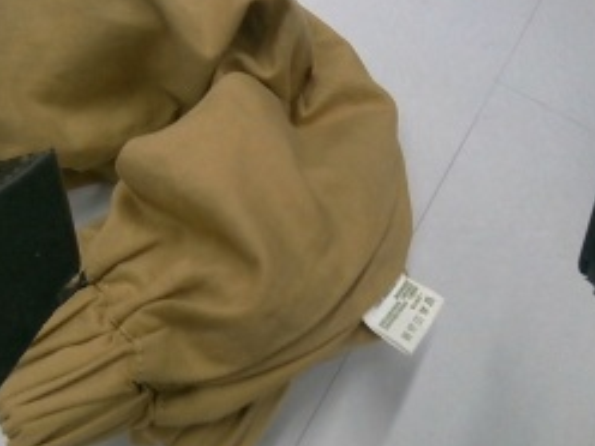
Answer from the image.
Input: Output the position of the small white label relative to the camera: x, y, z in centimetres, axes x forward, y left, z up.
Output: (16.2, -3.5, -3.0)
